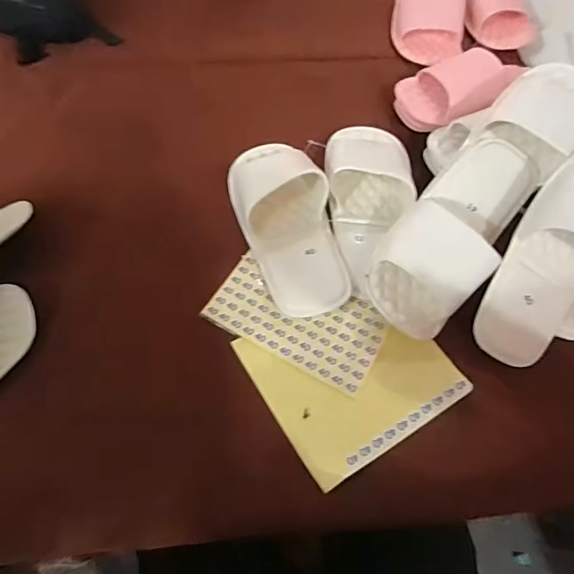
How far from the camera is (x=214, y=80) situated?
64.4 cm

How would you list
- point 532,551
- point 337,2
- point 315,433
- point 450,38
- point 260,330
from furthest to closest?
point 532,551, point 337,2, point 450,38, point 260,330, point 315,433

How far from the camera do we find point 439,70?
57.3 centimetres

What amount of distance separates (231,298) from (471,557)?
1.652ft

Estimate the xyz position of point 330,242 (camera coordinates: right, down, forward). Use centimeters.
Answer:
(4.6, -4.7, 47.2)

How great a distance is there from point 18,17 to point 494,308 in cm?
72.9

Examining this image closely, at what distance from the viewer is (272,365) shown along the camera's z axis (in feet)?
1.364

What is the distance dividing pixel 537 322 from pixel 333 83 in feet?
1.413

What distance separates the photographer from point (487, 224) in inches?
18.35

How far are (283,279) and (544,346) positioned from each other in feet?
0.854

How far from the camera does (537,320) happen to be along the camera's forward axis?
0.426 metres

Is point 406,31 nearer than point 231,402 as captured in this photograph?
No

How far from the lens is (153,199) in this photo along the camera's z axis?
55.2 centimetres

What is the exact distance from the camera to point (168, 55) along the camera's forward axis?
2.170ft

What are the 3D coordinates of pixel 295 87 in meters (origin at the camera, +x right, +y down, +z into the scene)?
(0.012, -0.289, 0.645)

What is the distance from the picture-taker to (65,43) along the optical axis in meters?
0.646

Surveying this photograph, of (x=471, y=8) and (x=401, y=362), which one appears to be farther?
(x=471, y=8)

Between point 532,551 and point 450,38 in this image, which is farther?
point 532,551

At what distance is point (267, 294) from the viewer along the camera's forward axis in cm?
45.3

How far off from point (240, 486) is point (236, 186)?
1.018 feet

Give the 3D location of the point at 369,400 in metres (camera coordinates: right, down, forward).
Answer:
(0.074, 0.102, 0.402)

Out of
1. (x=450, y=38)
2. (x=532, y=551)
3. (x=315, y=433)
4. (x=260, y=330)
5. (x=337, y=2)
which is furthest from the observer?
(x=532, y=551)

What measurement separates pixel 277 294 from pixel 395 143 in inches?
9.72
